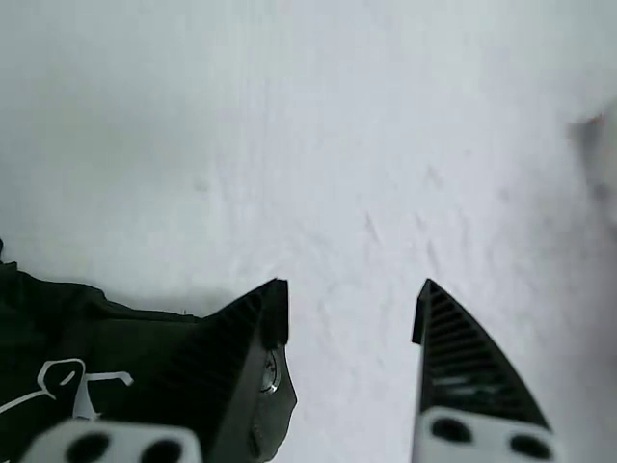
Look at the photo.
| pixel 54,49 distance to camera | 0.249 m. |
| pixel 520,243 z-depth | 0.242 m. |
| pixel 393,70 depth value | 0.239 m. |
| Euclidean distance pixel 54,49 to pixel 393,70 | 0.193 m. |
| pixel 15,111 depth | 0.253 m. |
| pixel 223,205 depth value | 0.250 m. |
